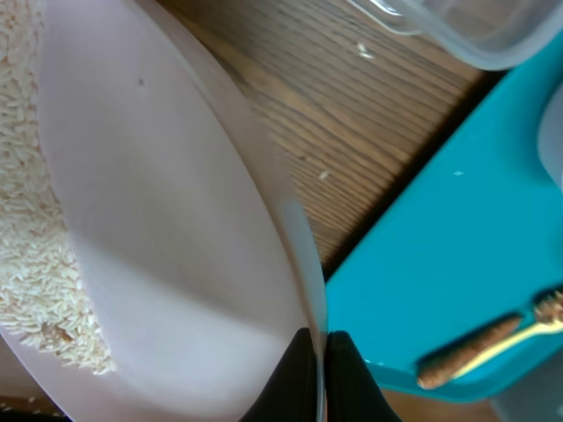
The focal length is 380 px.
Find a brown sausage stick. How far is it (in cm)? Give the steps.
Position in the image: (436, 371)
Endpoints: (418, 383), (520, 321)
Apparent span = √((520 − 418)² + (383 − 321)²) = 119 px
Physical span ≈ 12.0 cm
Distance = focal length × physical span ÷ apparent span = 380 × 12.0 ÷ 119 = 38.3 cm
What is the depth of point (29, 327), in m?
0.142
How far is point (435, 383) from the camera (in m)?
0.383
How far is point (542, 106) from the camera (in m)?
0.242
